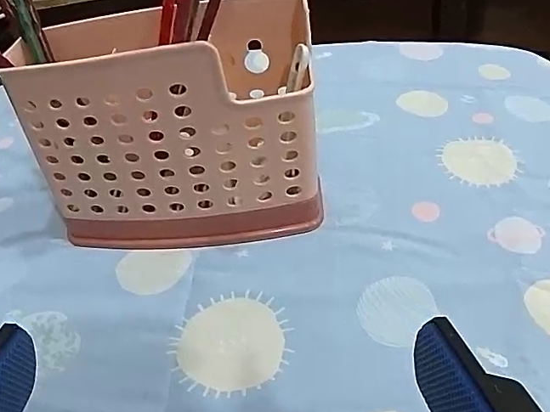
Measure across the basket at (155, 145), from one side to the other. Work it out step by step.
Actual span: about 16.1 cm
Edges: (150, 9), (181, 247)
Span in the image = sqrt((181 - 150)^2 + (247 - 9)^2) = 240 px
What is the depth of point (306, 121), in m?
0.304
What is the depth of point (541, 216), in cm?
32.6
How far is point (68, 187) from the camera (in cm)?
34.4
